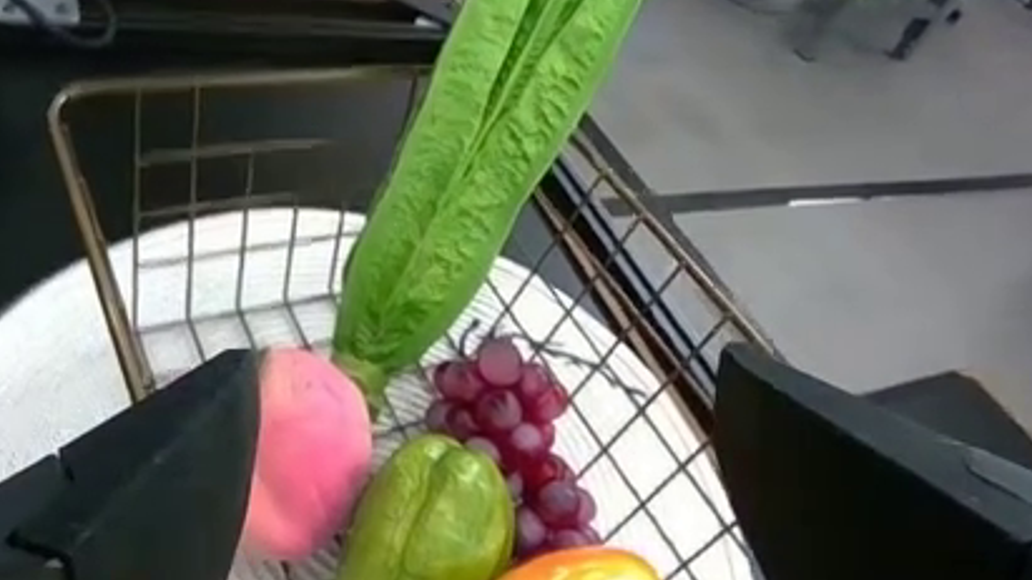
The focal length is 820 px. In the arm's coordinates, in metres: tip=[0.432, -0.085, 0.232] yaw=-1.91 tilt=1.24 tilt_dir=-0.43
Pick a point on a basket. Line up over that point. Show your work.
Basket: at (217, 279)
Spot straight below the gripper: below the picture
Offset right in the picture ≈ -0.067 m
Offset up in the picture ≈ 0.238 m
Picture right, in the arm's axes = (cos(yaw), sin(yaw)) = (cos(-1.91), sin(-1.91)) = (-0.333, -0.943)
Picture up, in the arm's axes = (-sin(yaw), cos(yaw)) = (0.943, -0.333)
Move = offset right × picture right + offset up × picture up = -0.067 × (-0.333, -0.943) + 0.238 × (0.943, -0.333) = (0.247, -0.016) m
Goal = tip + move = (0.432, -0.085) + (0.247, -0.016) = (0.679, -0.101) m
Length of the move = √(0.247² + (-0.016)²) = 0.248 m
Lined up before the move (within 0.02 m)? 0.248 ≥ 0.02, so no
